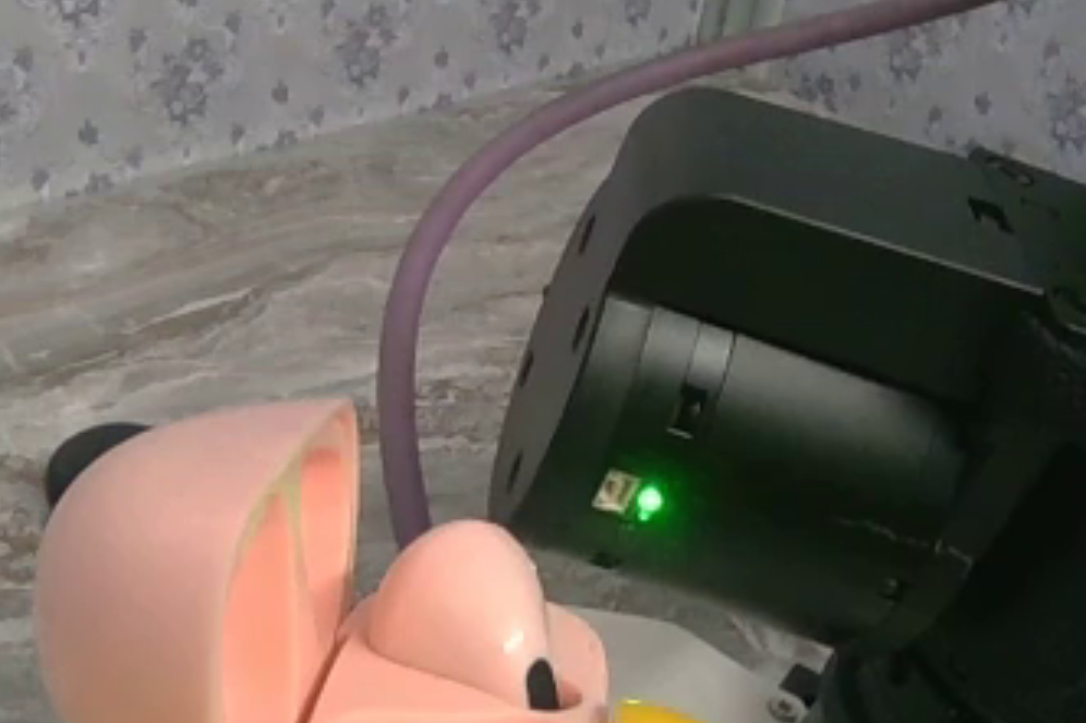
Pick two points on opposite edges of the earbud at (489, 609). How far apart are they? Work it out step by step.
Physical size ≈ 1.2 cm
Opposite edges: (388, 573), (549, 630)
Size in the image = √((549 − 388)² + (630 − 573)²) = 171 px
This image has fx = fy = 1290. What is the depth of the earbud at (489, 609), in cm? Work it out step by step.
Depth = focal length × physical size / size in the image = 1290 × 1.2 / 171 = 9.1 cm
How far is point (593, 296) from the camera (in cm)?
17.5
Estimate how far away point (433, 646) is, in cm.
8.8
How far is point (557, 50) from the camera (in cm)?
83.2
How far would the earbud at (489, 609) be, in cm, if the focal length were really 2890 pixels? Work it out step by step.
Depth = focal length × physical size / size in the image = 2890 × 1.2 / 171 = 20.3 cm
